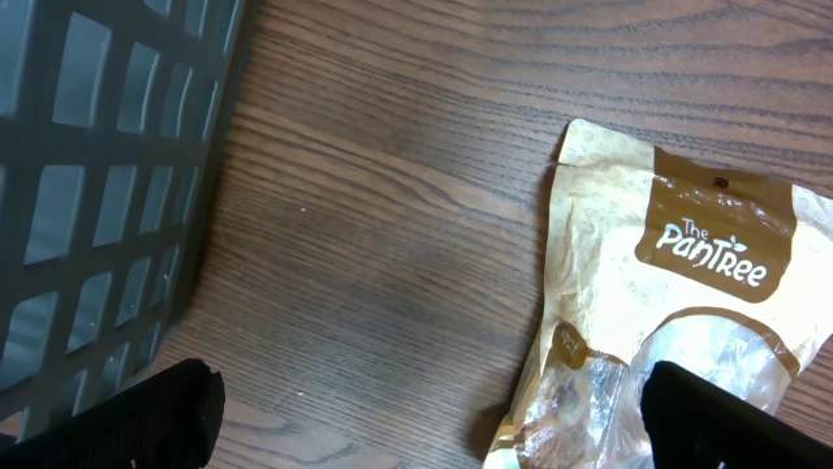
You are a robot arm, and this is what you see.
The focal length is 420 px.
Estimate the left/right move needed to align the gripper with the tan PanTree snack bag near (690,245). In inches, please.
right by 4.9 inches

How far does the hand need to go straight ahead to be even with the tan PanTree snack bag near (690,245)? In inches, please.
approximately 3.9 inches

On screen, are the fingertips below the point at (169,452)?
no

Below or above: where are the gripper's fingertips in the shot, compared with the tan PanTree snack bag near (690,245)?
below

